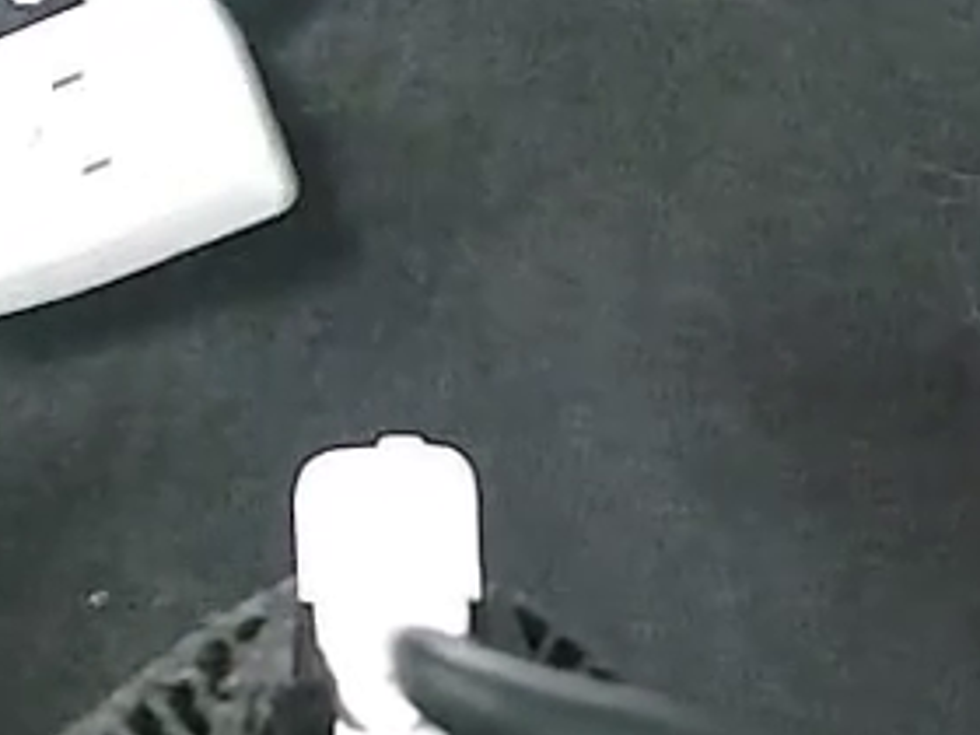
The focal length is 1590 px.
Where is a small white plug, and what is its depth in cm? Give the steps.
Position in the image: (390, 554)
Edges: (299, 593), (481, 593)
Apparent size = 481 - 299 = 182 px
Real size ~ 1.5 cm
Depth = focal length * real size / apparent size = 1590 * 1.5 / 182 = 13.1 cm
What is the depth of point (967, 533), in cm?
19.7
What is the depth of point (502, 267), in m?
0.207
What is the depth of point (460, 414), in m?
0.207
